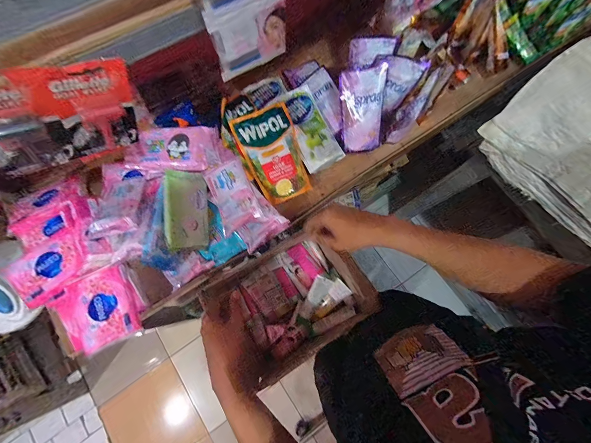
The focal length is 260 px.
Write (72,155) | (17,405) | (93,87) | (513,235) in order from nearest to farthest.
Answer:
(93,87) < (72,155) < (513,235) < (17,405)

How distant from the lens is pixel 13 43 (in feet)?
0.81

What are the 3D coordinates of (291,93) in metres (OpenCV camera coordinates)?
(-0.011, -0.351, 0.712)

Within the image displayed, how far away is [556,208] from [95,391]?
1.99 m

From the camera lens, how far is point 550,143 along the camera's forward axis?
0.62m

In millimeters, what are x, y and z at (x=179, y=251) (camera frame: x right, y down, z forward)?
(-261, 68, 581)

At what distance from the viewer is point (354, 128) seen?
650mm

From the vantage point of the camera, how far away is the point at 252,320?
823mm

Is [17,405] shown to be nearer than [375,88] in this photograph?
No

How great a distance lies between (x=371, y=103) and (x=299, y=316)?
0.62m

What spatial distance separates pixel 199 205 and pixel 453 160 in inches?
30.80

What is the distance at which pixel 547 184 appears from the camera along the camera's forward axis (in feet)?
2.13

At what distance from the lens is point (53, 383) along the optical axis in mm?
1110

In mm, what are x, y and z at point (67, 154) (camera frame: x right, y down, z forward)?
(-325, -95, 369)

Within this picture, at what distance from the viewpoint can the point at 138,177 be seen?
0.68 metres

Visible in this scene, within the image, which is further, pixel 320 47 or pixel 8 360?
pixel 8 360

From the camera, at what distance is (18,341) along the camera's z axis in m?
1.07

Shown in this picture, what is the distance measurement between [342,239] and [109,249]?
1.653 feet

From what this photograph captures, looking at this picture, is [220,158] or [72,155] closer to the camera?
[72,155]

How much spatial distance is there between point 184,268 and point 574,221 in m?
0.94

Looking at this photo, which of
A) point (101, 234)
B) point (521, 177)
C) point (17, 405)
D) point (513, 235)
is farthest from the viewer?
point (17, 405)

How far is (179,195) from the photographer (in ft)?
1.86

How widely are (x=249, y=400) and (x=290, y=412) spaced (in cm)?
104.7
